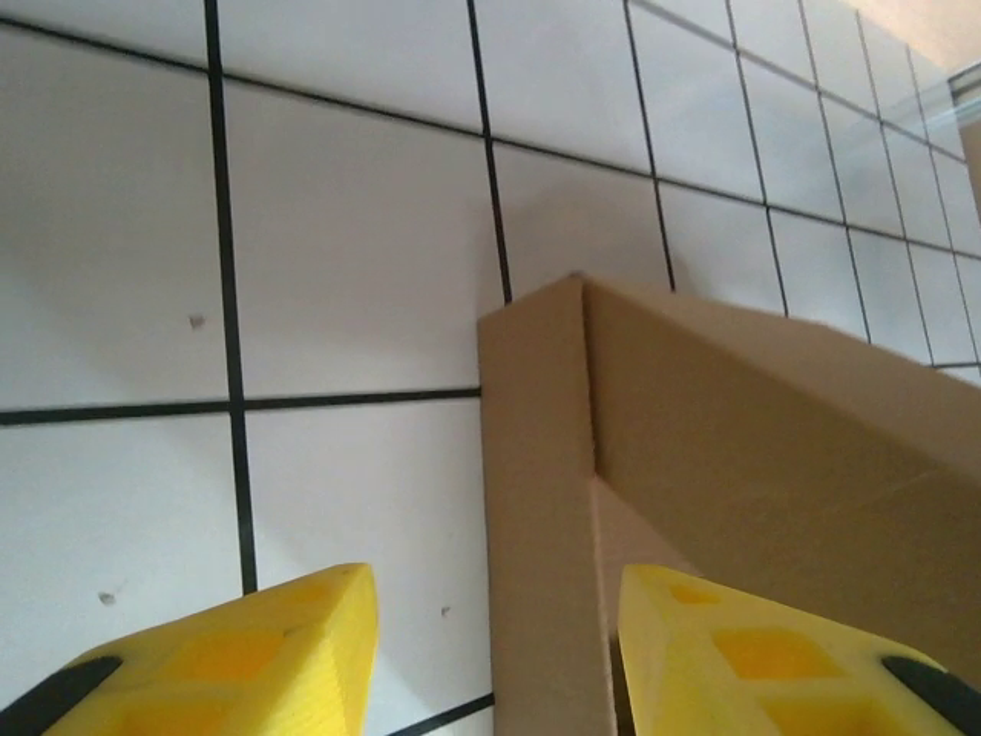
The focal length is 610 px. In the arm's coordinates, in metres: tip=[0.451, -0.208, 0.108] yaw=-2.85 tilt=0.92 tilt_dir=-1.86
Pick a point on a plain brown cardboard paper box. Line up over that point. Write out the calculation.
Plain brown cardboard paper box: at (774, 456)
Going straight down, the gripper lands at: (294, 565)
Error right in the image ≈ 0.066 m
Error up in the image ≈ 0.025 m
Image right, in the arm's axes = (cos(yaw), sin(yaw)) = (cos(-2.85), sin(-2.85)) = (-0.958, -0.287)
Image up, in the arm's axes = (-sin(yaw), cos(yaw)) = (0.287, -0.958)
Move = error right * image right + error up * image up = 0.066 * (-0.958, -0.287) + 0.025 * (0.287, -0.958) = (-0.056, -0.043) m
Target = tip + move = (0.451, -0.208) + (-0.056, -0.043) = (0.395, -0.251) m
Length of the move = sqrt((-0.056)^2 + (-0.043)^2) = 0.071 m
Already lined up (within 0.02 m)? 0.071 >= 0.02, so no
